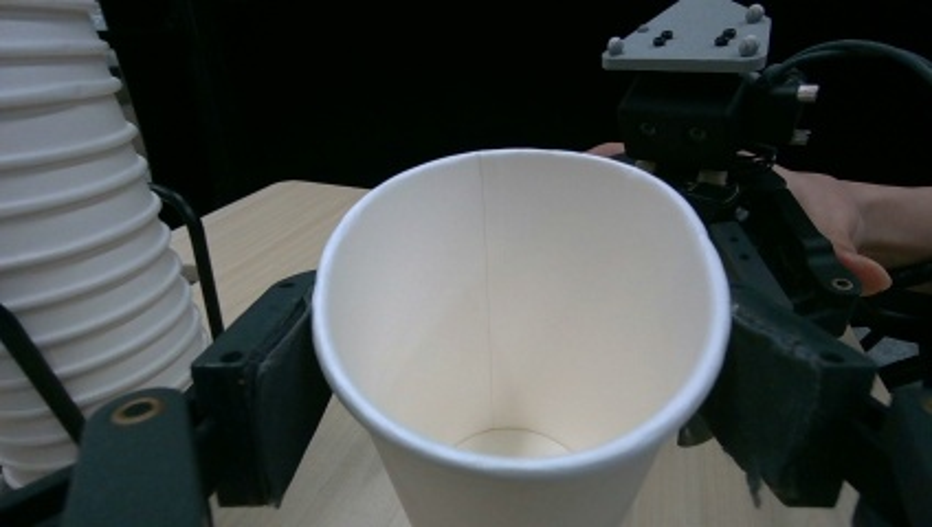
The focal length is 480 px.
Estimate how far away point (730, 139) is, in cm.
17.1
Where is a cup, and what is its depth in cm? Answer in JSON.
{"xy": [517, 330], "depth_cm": 14.4}
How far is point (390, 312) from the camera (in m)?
0.11
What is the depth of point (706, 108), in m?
0.17
